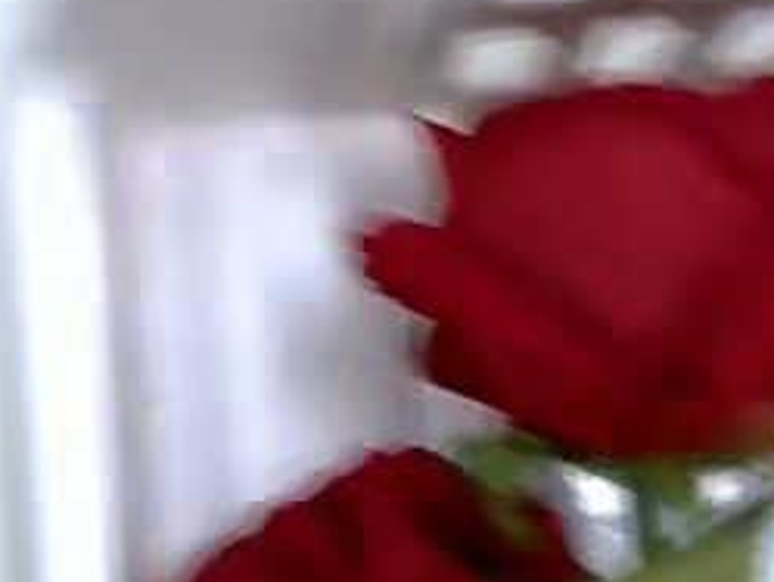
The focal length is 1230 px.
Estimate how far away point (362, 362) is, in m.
0.247
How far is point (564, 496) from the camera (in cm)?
23.7
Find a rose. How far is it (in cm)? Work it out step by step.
Location: (592, 272)
Edges: (634, 84), (660, 454)
Size in the image = √((660 − 634)² + (454 − 84)²) = 371 px
Physical size ≈ 5.8 cm
Distance from the camera = focal length × physical size ÷ size in the image = 1230 × 5.8 ÷ 371 = 19.2 cm
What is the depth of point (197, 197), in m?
0.252
